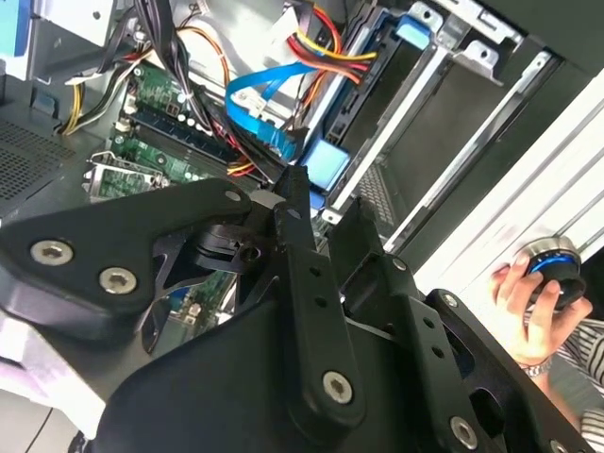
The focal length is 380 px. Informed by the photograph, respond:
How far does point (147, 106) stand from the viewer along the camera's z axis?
1.139 ft

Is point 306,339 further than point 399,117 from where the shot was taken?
No

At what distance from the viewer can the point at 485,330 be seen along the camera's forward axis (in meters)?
0.106

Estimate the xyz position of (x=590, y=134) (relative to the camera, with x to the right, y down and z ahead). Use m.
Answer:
(0.286, -0.089, 0.365)

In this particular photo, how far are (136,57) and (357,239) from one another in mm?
272

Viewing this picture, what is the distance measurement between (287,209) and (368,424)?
6.9cm

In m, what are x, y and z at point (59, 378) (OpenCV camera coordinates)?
(-0.040, 0.026, 0.062)

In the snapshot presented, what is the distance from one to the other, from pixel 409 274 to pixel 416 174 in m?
0.192

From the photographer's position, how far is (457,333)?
4.24 inches

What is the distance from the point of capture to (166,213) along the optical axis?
0.087m

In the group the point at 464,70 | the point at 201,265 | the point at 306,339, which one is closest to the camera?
the point at 306,339

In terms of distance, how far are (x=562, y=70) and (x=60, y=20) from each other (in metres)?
0.243

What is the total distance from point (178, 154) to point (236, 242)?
28.4cm

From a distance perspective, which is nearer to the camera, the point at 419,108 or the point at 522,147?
the point at 522,147

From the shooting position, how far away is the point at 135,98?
0.345m

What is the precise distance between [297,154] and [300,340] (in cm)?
12.7

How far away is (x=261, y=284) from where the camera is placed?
0.101 m

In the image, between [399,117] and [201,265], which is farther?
[399,117]

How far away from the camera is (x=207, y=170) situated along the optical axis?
1.220 feet

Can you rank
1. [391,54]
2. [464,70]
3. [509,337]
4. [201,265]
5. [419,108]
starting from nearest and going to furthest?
[201,265] < [391,54] < [464,70] < [419,108] < [509,337]

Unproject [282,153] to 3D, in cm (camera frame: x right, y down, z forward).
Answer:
(-0.8, -3.4, 18.0)

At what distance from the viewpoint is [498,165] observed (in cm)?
20.1

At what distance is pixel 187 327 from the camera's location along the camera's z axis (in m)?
0.445
